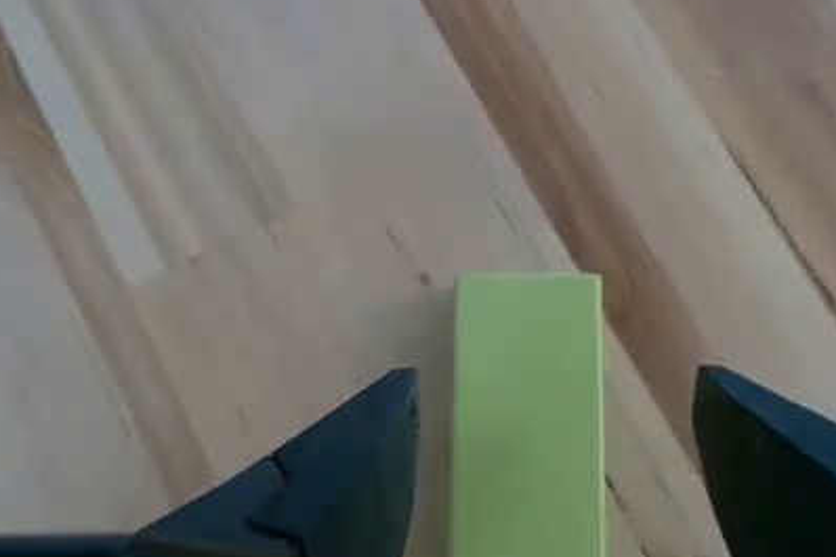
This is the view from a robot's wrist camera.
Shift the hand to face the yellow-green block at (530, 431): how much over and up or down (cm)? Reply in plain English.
Just 0.5 cm left and 1.8 cm down.

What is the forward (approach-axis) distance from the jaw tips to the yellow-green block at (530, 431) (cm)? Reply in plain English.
About 1.8 cm.

